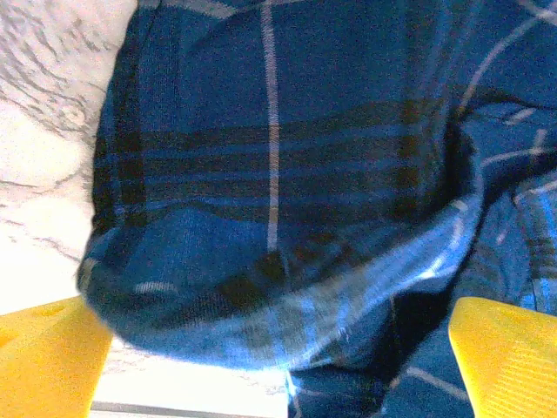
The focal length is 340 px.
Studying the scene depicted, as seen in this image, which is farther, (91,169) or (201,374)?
(201,374)

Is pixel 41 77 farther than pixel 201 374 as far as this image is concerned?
No

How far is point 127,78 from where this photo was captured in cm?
9.6

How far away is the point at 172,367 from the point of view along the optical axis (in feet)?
0.52

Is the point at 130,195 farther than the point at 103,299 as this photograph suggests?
Yes

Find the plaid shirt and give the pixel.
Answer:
[278,192]

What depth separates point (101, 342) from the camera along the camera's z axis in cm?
9.0

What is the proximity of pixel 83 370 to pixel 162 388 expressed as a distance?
3.67 inches

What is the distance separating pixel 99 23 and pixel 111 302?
73 millimetres

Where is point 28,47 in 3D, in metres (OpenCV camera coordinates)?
(-0.064, -0.041, 0.086)

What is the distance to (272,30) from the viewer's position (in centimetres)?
9.6

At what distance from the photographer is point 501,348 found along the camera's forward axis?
7.4 centimetres

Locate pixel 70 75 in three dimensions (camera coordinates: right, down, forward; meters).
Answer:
(-0.057, -0.036, 0.092)

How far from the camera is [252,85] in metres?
0.10

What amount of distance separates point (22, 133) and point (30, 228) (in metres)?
0.03

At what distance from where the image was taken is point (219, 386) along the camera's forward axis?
0.18 meters

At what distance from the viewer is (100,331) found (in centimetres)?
9.0
